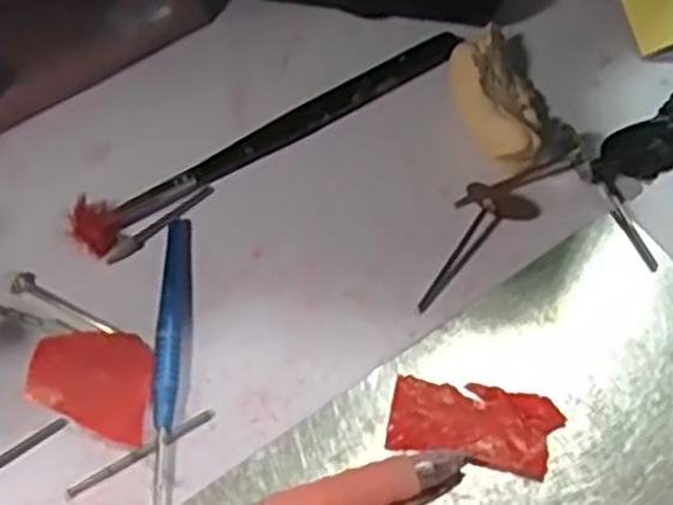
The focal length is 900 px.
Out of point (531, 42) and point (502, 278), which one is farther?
point (531, 42)

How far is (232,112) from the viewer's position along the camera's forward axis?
1.042 feet

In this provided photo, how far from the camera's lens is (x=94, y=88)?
0.322 m

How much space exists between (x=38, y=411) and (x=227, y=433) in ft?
0.181

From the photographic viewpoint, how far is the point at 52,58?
323 millimetres

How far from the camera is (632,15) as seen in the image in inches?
13.14

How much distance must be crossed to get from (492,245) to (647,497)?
9.1cm

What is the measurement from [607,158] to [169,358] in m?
0.156

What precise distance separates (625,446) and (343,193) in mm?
121

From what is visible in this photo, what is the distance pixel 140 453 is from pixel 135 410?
1.3cm

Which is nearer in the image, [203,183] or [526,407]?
[526,407]

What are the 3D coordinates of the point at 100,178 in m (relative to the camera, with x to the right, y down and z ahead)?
(-0.079, -0.025, 0.305)

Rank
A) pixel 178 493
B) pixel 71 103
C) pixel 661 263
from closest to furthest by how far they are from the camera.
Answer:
1. pixel 178 493
2. pixel 661 263
3. pixel 71 103

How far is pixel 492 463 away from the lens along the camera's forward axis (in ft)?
0.815

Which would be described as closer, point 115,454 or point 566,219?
point 115,454

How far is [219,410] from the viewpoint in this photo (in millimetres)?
262

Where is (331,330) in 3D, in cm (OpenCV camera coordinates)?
(-0.1, 2.4, 27.6)

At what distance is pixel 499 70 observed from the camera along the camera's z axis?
30.8 cm

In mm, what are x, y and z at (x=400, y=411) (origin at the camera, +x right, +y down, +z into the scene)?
(19, 46, 259)

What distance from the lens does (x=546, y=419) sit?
0.255 m

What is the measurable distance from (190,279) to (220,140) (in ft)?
0.184

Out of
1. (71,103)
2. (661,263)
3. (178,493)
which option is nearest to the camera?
(178,493)

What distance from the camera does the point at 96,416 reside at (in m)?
0.260
